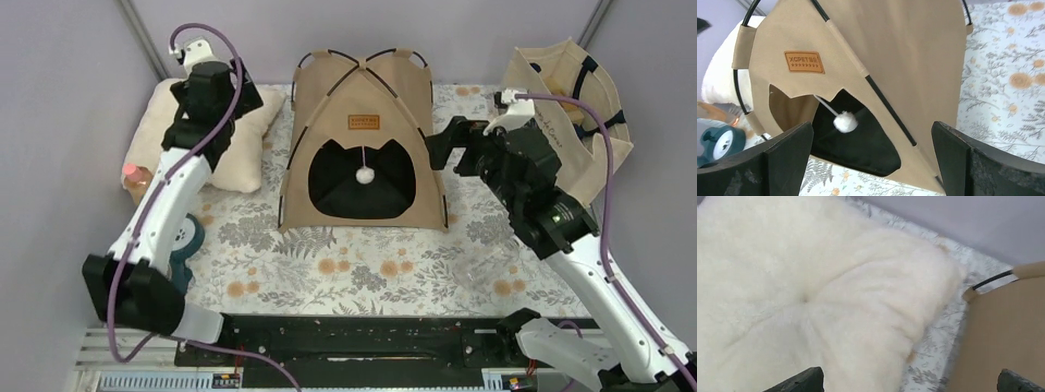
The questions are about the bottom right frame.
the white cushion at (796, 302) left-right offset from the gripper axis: 14 cm left
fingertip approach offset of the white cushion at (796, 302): 19 cm
